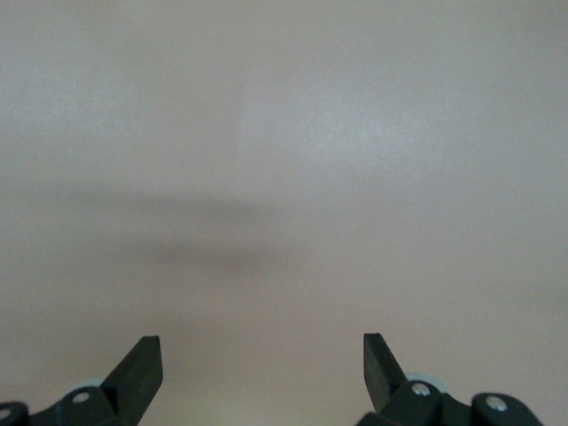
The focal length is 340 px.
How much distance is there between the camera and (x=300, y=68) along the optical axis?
0.55 m

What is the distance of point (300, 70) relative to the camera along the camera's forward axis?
0.55 m

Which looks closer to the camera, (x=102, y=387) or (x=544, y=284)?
(x=102, y=387)

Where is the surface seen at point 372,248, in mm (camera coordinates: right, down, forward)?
(147, 57, 586)

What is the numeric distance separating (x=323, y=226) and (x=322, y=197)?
0.163 feet

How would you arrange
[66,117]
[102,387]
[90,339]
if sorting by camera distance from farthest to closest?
[90,339] → [66,117] → [102,387]

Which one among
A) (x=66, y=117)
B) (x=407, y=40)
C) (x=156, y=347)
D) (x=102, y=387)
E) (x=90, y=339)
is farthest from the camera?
(x=90, y=339)

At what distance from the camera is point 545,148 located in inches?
21.75

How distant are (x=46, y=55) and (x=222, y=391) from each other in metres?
0.65

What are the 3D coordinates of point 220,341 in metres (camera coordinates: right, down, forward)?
(-0.119, 0.229, 0.619)

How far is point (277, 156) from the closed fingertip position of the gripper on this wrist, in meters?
0.43

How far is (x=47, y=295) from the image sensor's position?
616 millimetres

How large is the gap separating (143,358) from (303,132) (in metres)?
0.48

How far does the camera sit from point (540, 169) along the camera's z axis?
1.829 ft

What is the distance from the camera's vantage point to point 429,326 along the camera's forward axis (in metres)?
0.60

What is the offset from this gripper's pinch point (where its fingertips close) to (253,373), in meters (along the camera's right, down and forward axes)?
(-0.049, 0.231, 0.463)

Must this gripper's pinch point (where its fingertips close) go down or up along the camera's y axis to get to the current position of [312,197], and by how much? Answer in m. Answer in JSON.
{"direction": "up", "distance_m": 0.088}

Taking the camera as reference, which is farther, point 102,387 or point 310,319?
point 310,319

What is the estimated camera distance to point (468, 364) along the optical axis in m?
0.61

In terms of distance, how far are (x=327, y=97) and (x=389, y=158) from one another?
0.465 feet

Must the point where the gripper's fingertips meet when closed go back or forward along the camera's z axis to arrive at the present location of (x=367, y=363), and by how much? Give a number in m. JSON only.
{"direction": "back", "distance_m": 0.023}

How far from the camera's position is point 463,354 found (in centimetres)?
61.0

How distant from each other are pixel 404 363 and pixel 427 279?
162 mm

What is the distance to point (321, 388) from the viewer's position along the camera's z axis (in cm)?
62.8

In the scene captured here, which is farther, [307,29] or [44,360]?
[44,360]

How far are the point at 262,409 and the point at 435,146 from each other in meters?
0.56

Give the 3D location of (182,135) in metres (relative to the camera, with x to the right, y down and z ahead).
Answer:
(-0.172, -0.131, 0.567)
